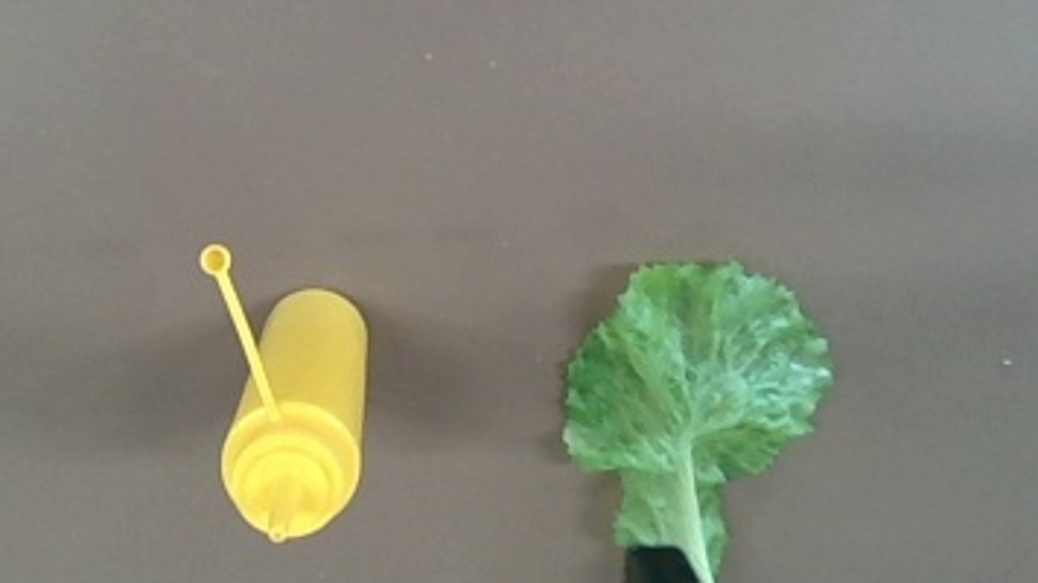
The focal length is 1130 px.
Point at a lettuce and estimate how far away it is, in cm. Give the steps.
Pixel: (698, 383)
Opposite edges: (621, 546), (747, 273)
Span in the image = √((747 − 621)² + (546 − 273)²) = 301 px
Real span ≈ 14.0 cm
Distance = focal length × real span / span in the image = 1130 × 14.0 / 301 = 52.6 cm
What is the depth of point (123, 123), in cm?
50.6
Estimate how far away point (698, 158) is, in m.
0.505
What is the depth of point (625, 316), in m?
0.500
